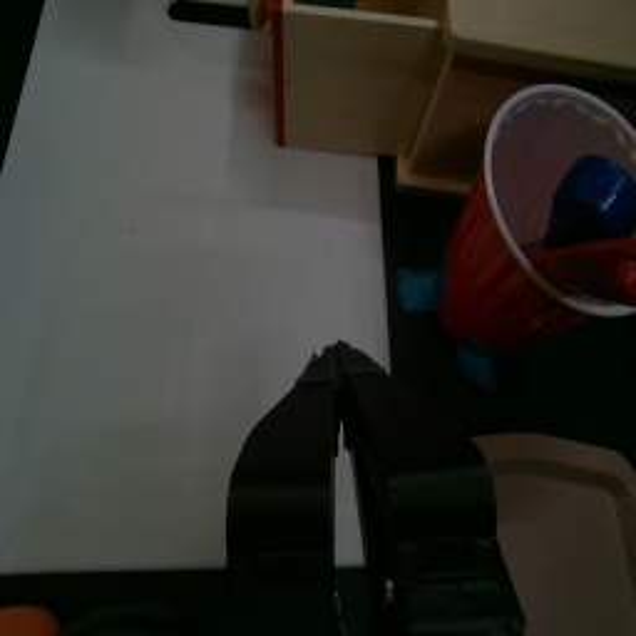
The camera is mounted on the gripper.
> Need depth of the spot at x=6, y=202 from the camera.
26.3 centimeters
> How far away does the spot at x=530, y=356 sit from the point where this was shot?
28.0 centimeters
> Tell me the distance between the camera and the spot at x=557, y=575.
24.0 centimeters
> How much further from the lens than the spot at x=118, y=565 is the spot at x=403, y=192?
9.6 centimeters
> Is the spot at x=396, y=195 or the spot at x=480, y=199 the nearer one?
The spot at x=480, y=199
